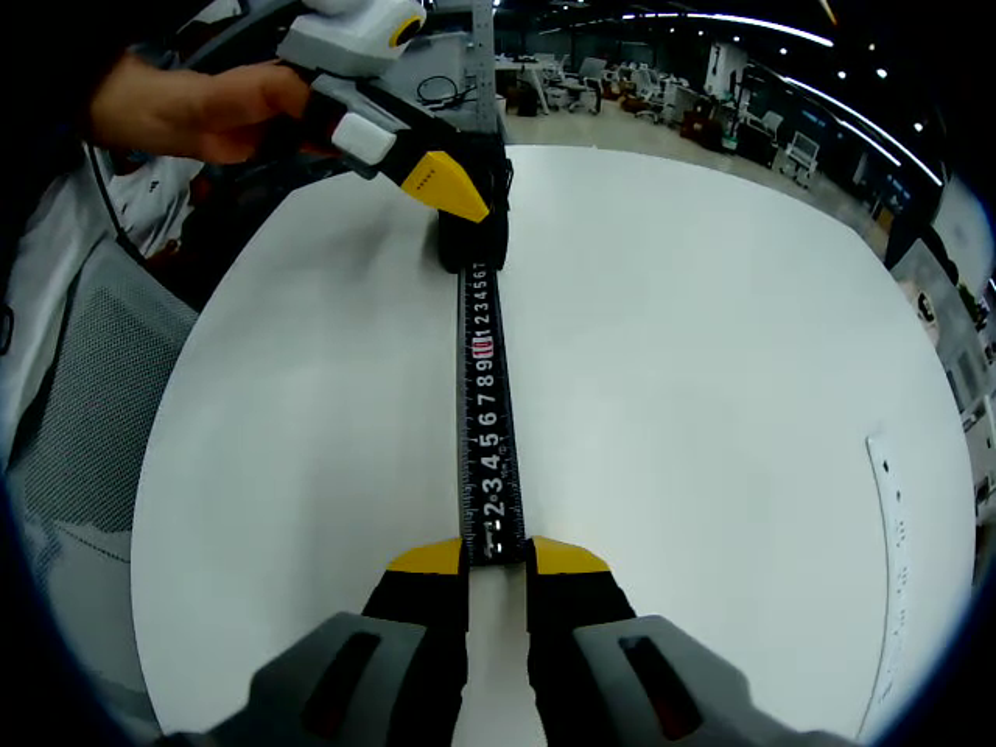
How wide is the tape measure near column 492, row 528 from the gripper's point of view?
I'd estimate 2.2 centimeters.
